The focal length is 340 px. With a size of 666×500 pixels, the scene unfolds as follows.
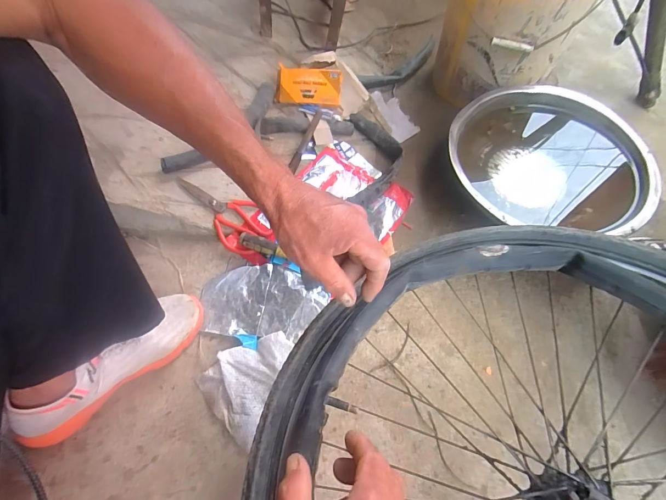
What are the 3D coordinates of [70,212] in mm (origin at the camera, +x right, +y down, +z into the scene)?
(-237, -34, 306)

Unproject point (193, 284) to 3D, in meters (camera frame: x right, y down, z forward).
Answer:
(-0.247, 0.061, 0.601)

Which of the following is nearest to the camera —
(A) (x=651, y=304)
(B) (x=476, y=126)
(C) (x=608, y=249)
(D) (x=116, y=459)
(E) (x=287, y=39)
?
(A) (x=651, y=304)

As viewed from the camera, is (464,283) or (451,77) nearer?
(464,283)

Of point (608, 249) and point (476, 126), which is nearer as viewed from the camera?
point (608, 249)

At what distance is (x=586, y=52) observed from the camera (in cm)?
100.2

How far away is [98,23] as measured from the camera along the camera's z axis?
0.846ft

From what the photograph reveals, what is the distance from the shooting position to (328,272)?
30.6 cm

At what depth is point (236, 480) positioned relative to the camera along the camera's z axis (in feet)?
1.504

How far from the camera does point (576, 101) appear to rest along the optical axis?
738 millimetres

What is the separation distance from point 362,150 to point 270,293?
1.300 feet

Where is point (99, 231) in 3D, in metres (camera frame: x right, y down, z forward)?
(-0.236, -0.019, 0.344)

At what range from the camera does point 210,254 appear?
2.071 feet

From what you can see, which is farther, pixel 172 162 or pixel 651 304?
pixel 172 162

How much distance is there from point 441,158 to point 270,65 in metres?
0.481

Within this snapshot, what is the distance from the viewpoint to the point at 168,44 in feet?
0.912

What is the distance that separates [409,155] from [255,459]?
686mm

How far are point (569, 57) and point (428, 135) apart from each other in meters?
0.570

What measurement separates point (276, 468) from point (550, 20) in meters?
0.874

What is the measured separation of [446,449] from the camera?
1.608 feet

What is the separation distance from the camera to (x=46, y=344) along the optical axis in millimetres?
377

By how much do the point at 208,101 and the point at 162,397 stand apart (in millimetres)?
441

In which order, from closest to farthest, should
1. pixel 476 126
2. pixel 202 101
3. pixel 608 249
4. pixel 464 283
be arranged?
pixel 202 101
pixel 608 249
pixel 464 283
pixel 476 126
